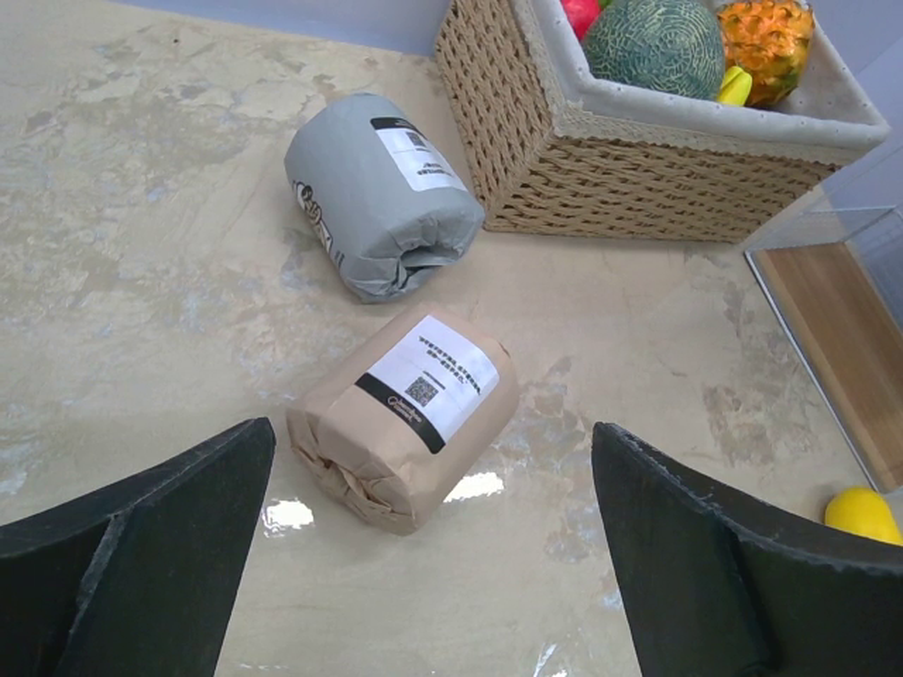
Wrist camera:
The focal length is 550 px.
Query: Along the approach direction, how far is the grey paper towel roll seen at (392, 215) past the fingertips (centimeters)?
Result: 22.7cm
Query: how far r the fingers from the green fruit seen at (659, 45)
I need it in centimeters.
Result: 38.8cm
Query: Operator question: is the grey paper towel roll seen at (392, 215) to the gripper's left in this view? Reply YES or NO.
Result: YES
